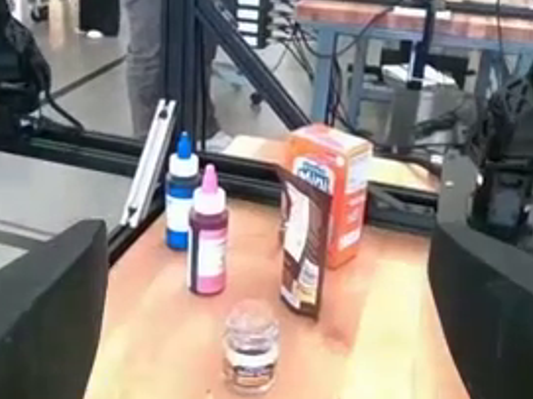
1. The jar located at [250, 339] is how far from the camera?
approximately 45 centimeters
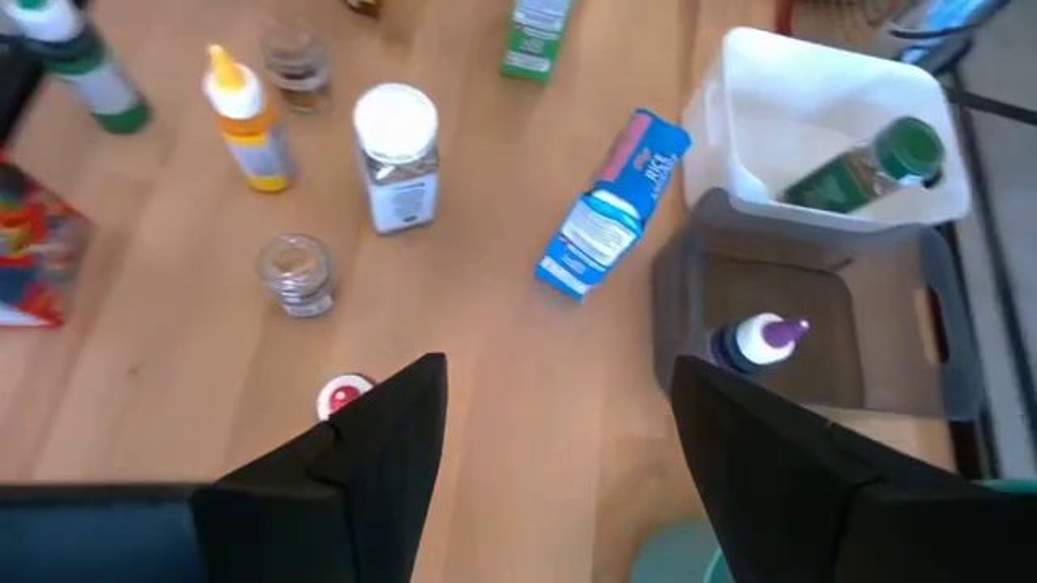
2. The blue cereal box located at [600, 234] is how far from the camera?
approximately 30 centimeters
